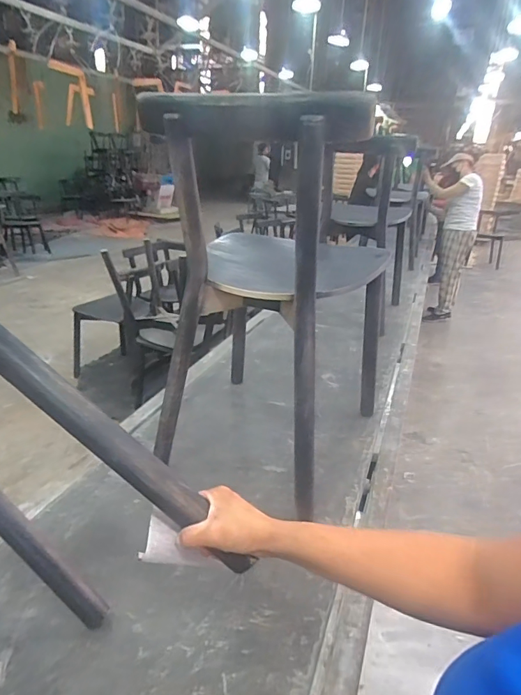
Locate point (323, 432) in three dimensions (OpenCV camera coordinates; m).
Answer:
(0.174, 0.235, 1.224)

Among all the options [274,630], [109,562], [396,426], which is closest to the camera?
[274,630]

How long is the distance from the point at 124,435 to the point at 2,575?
1.683ft

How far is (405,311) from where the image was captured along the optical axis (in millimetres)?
2191

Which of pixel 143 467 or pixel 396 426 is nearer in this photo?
pixel 143 467

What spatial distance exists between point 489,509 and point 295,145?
191.0 cm

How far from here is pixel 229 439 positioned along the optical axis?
1.153 metres

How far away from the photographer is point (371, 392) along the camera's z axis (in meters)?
1.322

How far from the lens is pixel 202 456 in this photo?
1.081m

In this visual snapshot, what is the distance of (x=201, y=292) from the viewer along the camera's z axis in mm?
906

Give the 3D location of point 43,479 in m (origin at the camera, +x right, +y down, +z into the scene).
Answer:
(-1.004, 0.611, 2.045)

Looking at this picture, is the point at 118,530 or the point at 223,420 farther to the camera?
the point at 223,420

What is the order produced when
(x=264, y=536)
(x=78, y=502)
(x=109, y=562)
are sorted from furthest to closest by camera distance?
1. (x=78, y=502)
2. (x=109, y=562)
3. (x=264, y=536)

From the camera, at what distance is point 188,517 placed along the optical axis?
0.476m

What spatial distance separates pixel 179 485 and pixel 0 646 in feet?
1.497

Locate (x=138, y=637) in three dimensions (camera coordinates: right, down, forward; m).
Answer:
(-0.187, 0.446, 0.681)

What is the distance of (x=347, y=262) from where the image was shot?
3.416ft

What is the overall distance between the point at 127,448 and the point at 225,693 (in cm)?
40.7

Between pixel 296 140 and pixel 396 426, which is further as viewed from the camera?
pixel 396 426

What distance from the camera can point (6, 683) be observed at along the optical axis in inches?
24.28

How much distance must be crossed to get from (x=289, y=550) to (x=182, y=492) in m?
0.130

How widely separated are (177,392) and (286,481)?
32.3 cm

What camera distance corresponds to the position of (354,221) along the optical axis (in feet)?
6.071
